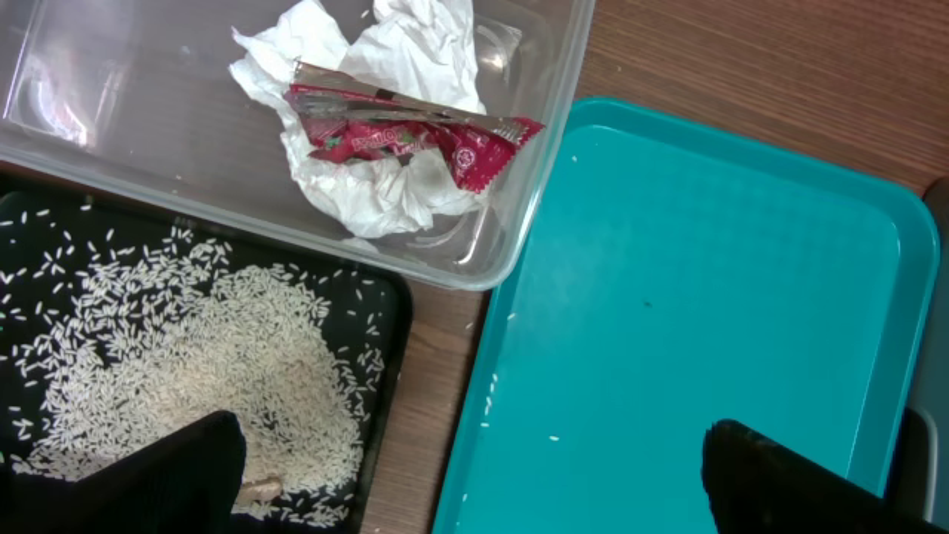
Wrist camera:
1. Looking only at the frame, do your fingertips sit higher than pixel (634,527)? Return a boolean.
true
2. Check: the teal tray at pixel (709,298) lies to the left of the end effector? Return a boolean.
false
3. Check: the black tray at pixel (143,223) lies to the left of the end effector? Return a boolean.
true
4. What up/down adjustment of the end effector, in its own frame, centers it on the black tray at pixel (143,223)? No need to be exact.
down: 3 centimeters
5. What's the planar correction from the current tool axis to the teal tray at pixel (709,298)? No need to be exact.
right: 16 centimeters / down: 9 centimeters
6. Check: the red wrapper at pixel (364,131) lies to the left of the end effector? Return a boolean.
true
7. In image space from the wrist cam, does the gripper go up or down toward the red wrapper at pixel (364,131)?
up
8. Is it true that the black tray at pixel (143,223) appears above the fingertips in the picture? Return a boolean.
true
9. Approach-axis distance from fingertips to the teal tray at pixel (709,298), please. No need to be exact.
22 centimeters
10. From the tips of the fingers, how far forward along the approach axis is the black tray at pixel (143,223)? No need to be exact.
21 centimeters
